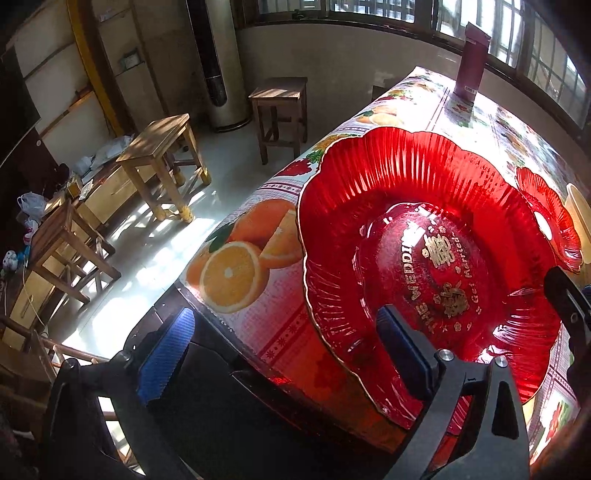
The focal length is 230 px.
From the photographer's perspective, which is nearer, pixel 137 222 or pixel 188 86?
pixel 137 222

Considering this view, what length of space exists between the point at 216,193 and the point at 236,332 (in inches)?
49.42

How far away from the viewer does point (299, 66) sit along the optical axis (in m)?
1.23

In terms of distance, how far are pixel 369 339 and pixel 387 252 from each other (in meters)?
0.06

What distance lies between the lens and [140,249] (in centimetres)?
109.4

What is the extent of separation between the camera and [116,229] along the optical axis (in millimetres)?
1196

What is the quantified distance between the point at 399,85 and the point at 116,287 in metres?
1.42

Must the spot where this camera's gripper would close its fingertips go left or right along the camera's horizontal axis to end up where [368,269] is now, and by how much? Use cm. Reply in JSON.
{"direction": "right", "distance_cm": 5.1}

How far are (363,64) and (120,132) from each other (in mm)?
1691

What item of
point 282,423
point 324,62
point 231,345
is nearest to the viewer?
point 282,423

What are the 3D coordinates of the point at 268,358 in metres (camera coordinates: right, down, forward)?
(-0.008, 0.061, 0.108)

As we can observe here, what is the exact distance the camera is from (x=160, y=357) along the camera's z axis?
73 millimetres

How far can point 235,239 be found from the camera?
152 mm

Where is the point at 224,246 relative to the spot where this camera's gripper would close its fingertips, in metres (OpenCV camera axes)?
(-0.039, -0.032, 0.019)

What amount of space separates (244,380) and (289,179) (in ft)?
0.49

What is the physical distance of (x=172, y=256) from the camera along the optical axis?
1.06 metres

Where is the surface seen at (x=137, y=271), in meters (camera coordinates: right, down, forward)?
(-0.772, 0.155, 1.021)

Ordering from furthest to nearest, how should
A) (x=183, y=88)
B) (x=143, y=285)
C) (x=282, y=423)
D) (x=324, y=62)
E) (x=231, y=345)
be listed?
(x=183, y=88)
(x=324, y=62)
(x=143, y=285)
(x=231, y=345)
(x=282, y=423)

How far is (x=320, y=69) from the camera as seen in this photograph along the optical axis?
1.18 m

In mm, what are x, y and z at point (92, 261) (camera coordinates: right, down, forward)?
(-935, 96, 821)

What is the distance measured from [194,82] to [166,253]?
1333 mm

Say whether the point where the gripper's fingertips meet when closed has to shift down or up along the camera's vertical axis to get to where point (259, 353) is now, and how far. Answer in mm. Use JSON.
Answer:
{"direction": "down", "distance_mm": 24}

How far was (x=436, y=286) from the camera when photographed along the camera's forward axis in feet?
0.40

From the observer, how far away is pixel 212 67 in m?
1.20

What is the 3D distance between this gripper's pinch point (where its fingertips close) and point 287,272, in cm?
1.7

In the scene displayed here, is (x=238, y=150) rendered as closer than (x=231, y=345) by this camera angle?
No

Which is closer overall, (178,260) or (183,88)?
(178,260)
